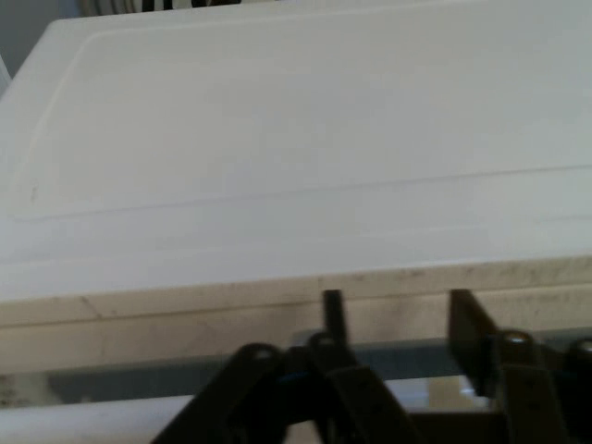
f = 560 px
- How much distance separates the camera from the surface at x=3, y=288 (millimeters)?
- Depth: 236 mm.
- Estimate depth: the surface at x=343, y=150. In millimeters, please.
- Around 292 mm.
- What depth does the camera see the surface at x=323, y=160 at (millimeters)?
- Depth: 287 mm.
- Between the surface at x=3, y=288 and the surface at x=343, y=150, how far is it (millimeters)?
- Straight line: 170 mm.
